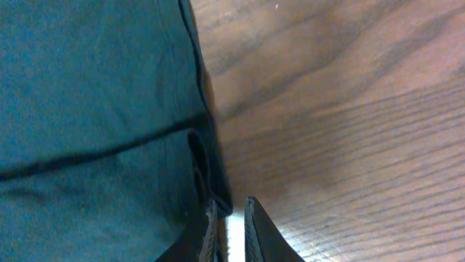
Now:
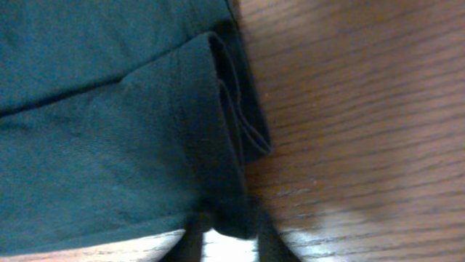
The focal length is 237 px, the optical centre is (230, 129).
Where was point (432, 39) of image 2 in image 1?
[365, 197]
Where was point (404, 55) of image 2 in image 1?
[348, 207]
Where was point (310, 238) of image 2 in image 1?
out of view
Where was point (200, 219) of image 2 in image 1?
on the gripper
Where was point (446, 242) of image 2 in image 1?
out of view
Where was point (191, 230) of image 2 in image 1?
on the gripper
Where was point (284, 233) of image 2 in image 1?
on the gripper
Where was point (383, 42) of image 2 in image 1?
[332, 197]
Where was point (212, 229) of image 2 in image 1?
out of view
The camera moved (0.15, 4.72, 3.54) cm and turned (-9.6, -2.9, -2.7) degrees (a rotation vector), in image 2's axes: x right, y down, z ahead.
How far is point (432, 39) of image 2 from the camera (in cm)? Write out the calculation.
Match in image 1: (365, 197)
Lens distortion: small
Corrected for the turn = (365, 197) rotated by (9.6, 2.9, 2.7) degrees = (374, 163)
Disparity in y = 163 − 39 = 124 px
Pixels from centre = 163 − 129 = 34 px
Depth = (focal length × move down − pixels from centre × move ahead) / disparity = (237 × 4.72 − 34 × 3.54) / 124 = (1118.64 − 120.36) / 124 = 998.28 / 124 = 8.1 cm
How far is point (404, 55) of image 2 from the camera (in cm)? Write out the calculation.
Match in image 1: (348, 207)
Lens distortion: small
Corrected for the turn = (348, 207) rotated by (9.6, 2.9, 2.7) degrees = (355, 172)
Disparity in y = 172 − 55 = 117 px
Pixels from centre = 172 − 129 = 43 px
Depth = (focal length × move down − pixels from centre × move ahead) / disparity = (237 × 4.72 − 43 × 3.54) / 117 = (1118.64 − 152.22) / 117 = 966.42 / 117 = 8.3 cm
